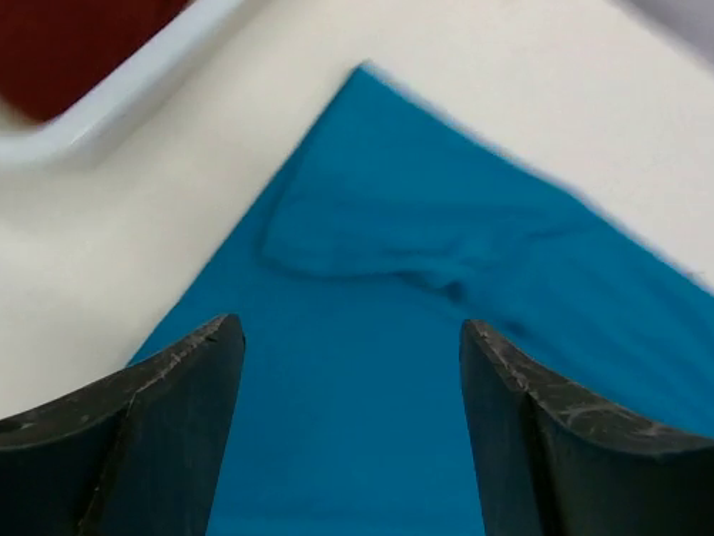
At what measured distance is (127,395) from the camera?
3.64 inches

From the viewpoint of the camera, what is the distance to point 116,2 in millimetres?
288

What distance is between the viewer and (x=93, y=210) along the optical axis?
316mm

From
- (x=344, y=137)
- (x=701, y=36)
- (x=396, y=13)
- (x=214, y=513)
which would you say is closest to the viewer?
(x=214, y=513)

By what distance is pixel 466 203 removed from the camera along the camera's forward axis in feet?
1.190

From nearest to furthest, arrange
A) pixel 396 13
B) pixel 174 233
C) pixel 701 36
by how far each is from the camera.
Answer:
pixel 174 233
pixel 396 13
pixel 701 36

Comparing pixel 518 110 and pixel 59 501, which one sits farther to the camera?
pixel 518 110

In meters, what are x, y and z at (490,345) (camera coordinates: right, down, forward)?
(0.029, 0.017, 0.119)

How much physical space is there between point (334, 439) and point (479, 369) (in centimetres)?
21.0

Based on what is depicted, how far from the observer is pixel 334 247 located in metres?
0.336

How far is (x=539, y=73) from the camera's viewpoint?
0.403 meters

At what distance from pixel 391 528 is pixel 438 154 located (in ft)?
0.751

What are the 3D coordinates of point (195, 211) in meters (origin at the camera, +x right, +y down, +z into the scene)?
(-0.094, -0.033, 0.328)

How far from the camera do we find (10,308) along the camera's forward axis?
0.295 metres

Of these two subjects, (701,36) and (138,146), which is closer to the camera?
(138,146)

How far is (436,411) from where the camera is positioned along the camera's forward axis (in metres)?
0.327

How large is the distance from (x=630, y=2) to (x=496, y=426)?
452mm

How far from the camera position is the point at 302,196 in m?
0.341

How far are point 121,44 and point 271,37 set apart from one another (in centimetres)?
10.9

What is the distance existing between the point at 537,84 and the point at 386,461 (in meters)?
0.280

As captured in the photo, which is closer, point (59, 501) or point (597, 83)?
point (59, 501)

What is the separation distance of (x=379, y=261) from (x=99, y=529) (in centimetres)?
27.2

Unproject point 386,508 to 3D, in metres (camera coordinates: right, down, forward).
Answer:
(0.017, 0.133, 0.308)
